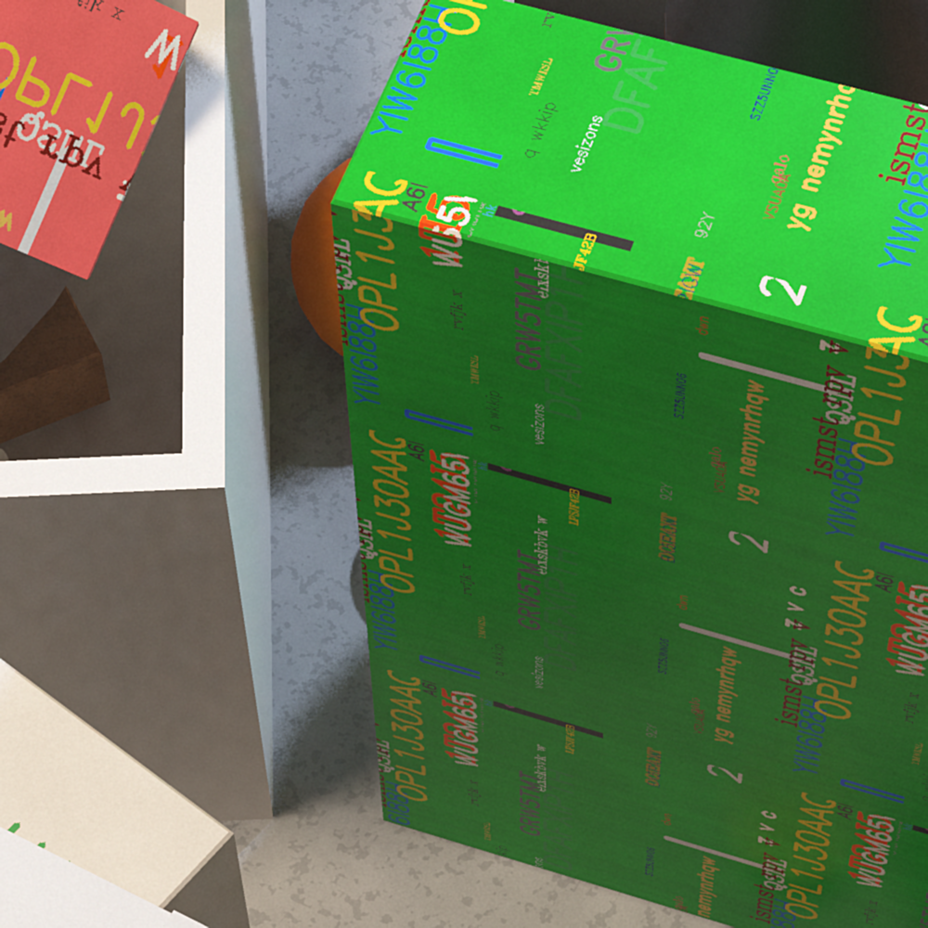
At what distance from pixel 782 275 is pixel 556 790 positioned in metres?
0.235

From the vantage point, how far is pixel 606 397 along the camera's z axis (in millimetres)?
699

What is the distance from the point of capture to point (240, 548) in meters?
0.818

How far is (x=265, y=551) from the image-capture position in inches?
36.67

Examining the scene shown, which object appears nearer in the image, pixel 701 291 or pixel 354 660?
pixel 701 291

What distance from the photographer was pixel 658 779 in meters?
0.833

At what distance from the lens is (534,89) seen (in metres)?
0.690

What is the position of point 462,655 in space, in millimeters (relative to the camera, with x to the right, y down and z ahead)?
(0, 48, 815)

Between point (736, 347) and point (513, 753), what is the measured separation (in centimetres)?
21.0

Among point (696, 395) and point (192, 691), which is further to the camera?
point (192, 691)

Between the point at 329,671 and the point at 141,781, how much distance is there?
8.98 inches

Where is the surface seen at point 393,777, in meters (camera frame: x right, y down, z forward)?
(-0.019, 0.085, 0.883)

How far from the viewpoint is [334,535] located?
3.151ft

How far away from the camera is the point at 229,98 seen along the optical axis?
0.854 metres

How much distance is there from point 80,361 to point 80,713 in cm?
14.4

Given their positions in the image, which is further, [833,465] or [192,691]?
[192,691]

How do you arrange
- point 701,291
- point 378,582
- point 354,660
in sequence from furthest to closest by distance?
point 354,660, point 378,582, point 701,291

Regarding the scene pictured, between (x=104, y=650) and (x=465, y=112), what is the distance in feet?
0.683

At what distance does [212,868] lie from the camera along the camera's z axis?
70.4 centimetres

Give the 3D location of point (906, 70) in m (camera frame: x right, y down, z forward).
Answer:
(0.108, -0.097, 0.801)

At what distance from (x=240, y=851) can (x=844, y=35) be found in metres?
0.285

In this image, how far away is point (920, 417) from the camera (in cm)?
66.6

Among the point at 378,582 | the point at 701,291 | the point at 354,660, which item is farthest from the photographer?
the point at 354,660
